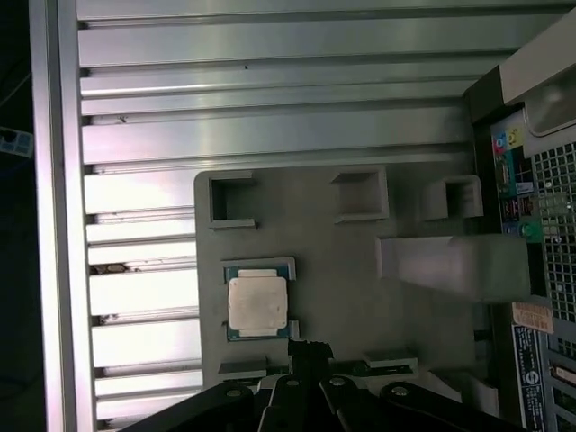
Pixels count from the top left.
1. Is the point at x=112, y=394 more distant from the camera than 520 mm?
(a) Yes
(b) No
(b) No
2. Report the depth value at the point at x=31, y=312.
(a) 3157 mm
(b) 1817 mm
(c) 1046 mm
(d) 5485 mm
(c) 1046 mm
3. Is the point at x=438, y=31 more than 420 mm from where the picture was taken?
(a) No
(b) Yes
(a) No
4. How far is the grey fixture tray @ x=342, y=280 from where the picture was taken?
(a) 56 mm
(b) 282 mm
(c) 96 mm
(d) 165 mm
(b) 282 mm
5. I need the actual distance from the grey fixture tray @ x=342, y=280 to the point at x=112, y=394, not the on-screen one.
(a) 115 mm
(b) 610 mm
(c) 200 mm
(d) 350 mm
(c) 200 mm
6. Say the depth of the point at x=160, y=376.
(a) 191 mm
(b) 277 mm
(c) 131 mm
(b) 277 mm
